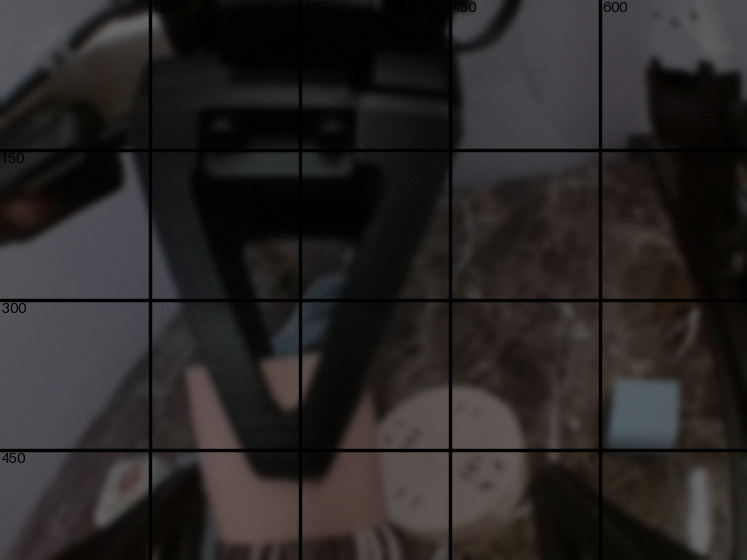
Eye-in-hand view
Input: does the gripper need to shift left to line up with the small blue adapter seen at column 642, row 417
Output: no
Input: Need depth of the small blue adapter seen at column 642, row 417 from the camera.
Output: 6.9 inches
